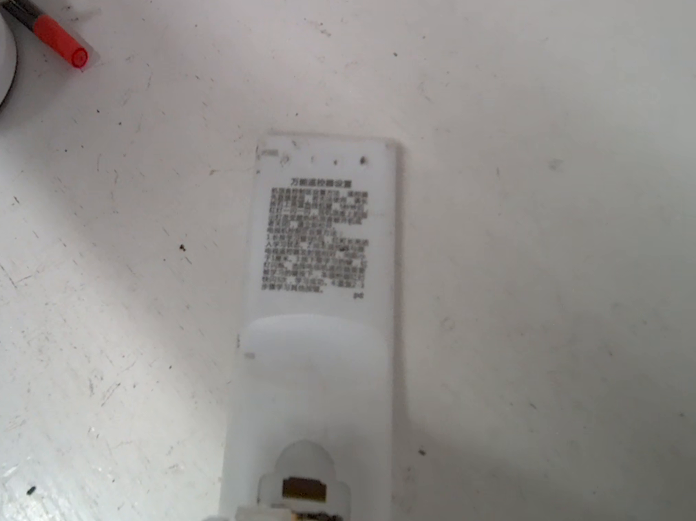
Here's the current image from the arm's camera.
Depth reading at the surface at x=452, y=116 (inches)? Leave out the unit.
8
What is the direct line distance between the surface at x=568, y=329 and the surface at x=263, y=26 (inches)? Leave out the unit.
6
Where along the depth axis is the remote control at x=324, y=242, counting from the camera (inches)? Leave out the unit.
6
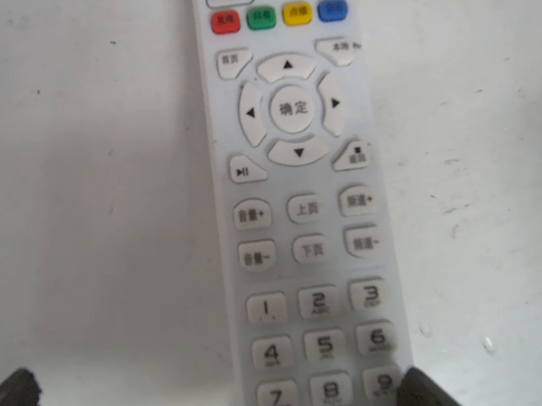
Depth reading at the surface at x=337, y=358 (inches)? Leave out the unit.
4
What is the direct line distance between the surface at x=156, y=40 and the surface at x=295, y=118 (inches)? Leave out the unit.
2
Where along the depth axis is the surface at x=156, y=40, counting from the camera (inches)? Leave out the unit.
5
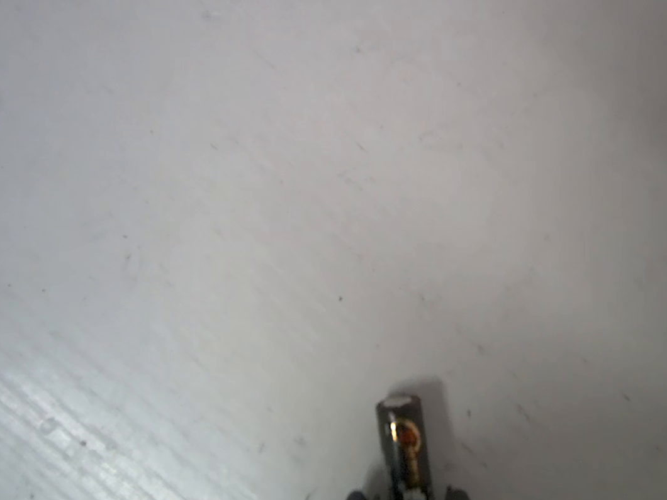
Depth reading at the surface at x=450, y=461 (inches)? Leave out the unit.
4
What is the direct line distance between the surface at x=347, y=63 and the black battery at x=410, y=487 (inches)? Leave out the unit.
4
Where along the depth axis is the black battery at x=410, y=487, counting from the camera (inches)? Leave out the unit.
3
